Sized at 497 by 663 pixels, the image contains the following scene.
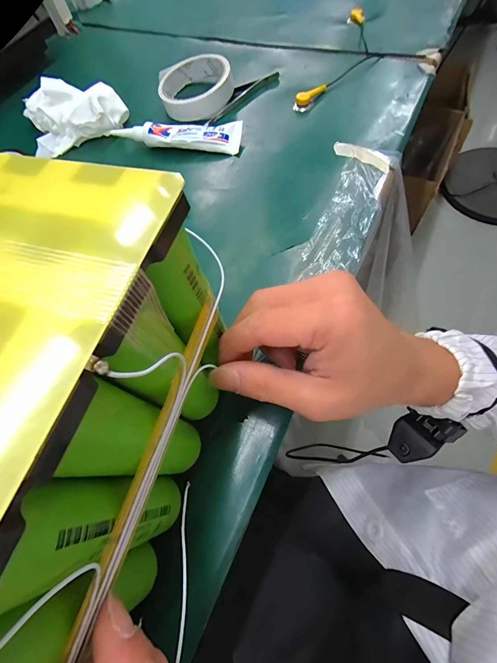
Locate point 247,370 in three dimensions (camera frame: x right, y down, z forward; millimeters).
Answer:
(0, 22, 164)

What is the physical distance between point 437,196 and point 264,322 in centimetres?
129.4

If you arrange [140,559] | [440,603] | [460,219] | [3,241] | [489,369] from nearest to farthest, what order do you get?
[3,241]
[140,559]
[489,369]
[440,603]
[460,219]

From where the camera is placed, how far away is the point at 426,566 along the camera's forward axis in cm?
26.7

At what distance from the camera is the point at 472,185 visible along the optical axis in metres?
1.114

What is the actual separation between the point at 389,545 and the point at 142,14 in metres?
2.435

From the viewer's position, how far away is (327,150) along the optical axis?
1.024ft

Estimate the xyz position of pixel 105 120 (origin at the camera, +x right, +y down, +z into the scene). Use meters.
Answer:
(-0.162, -0.241, 0.337)

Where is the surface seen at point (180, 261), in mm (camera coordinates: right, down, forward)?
(-27, -28, 117)

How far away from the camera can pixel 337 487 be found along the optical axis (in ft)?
1.186

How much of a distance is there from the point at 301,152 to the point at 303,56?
0.163 m

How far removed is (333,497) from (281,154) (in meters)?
0.402

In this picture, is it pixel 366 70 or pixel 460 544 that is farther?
pixel 366 70

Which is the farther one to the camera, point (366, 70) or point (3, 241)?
point (366, 70)

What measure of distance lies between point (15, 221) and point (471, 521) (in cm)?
40.6

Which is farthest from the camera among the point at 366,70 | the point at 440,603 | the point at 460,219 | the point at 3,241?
the point at 460,219

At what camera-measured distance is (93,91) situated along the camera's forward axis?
1.141 feet

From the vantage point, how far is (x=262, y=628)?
10.43 inches

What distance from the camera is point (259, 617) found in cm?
27.0

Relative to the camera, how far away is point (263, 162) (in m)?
0.322

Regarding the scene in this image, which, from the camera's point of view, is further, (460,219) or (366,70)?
(460,219)

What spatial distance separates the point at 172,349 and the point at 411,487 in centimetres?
33.1

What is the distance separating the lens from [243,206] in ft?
1.092
